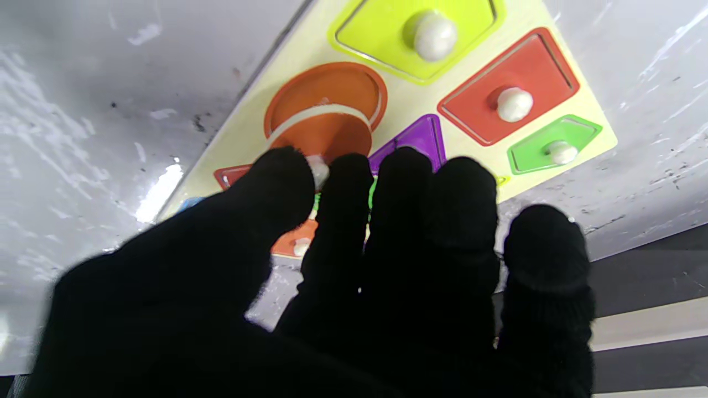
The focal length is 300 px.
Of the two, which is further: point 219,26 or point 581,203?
point 581,203

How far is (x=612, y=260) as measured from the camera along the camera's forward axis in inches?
16.40

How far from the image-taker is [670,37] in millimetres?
122

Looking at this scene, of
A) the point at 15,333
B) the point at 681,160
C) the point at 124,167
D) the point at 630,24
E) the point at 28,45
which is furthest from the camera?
the point at 15,333

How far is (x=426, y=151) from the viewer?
15.6cm

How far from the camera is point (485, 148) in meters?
0.161

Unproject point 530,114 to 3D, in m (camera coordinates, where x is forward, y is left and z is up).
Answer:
(0.143, -0.082, 0.038)

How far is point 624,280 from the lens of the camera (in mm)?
404

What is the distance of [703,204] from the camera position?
29.8 centimetres

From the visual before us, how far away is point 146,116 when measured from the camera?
12.1 cm

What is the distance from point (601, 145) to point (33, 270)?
0.394 m

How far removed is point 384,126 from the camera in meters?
0.136

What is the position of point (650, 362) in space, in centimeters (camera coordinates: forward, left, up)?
(37.0, -36.7, -21.1)

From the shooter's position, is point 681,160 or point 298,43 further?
point 681,160

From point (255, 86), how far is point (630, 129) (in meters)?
0.205

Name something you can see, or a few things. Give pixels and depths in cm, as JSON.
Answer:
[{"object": "red square", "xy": [511, 91], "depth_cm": 12.4}, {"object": "green pentagon", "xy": [553, 149], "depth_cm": 16.3}, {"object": "purple triangle", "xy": [417, 139], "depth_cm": 14.6}]

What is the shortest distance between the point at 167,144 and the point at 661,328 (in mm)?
555
